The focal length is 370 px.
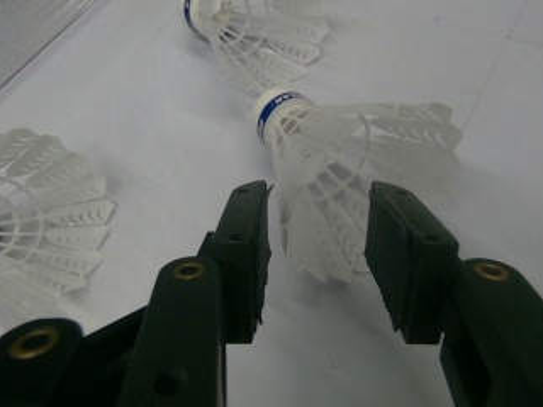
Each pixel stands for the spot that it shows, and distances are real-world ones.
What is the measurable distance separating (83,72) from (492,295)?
0.236 m

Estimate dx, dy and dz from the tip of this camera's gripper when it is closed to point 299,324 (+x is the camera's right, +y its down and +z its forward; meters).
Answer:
(-0.004, 0.034, 0.016)

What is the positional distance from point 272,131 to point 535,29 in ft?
0.445

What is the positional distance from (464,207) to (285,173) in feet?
0.223

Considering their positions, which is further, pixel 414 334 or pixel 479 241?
pixel 479 241

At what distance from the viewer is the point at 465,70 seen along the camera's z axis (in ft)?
0.530

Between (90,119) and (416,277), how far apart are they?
0.618 feet

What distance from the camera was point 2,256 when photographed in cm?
16.6

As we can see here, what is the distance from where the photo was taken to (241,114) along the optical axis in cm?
17.9

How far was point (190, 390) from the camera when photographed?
49mm

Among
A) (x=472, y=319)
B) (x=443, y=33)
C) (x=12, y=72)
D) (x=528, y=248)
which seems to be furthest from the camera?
(x=12, y=72)

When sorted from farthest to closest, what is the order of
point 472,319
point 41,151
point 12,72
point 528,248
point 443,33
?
1. point 12,72
2. point 443,33
3. point 41,151
4. point 528,248
5. point 472,319

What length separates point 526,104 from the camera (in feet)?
0.483

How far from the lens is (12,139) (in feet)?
0.458

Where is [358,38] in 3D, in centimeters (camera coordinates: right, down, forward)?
(4.5, -8.4, 18.5)

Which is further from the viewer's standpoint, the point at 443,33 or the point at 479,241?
the point at 443,33

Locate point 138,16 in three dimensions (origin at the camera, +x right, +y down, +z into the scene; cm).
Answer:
(-8.3, -11.8, 23.5)

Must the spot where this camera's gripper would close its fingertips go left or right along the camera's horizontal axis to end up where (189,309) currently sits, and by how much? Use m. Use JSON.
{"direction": "left", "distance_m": 0.028}

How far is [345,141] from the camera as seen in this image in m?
0.128

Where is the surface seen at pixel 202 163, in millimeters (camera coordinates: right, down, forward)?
(-31, -18, 170)

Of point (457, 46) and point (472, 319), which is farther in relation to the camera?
point (457, 46)

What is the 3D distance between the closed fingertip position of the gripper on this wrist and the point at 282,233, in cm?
2.3

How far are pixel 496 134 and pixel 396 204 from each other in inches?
3.42

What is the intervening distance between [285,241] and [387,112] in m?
0.057

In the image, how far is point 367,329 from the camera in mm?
122

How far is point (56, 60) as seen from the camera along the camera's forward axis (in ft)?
0.759

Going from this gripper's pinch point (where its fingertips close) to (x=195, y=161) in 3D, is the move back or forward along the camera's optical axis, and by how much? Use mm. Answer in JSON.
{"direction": "forward", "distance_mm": 59}
